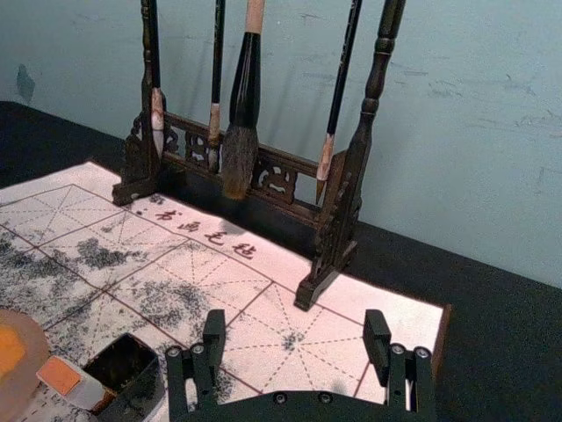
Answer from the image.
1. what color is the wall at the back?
pale blue-green
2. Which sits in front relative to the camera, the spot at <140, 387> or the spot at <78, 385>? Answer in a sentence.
Comparing how far the spot at <140, 387> and the spot at <78, 385> are from the camera, the nearer is the spot at <78, 385>.
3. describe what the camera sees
A dark carved wooden stand with four hanging calligraphy brushes sits on an ink-stained white mat with grid lines and Chinese characters, with a black container and a round pinkish object at lower left and the gripper jaws in front.
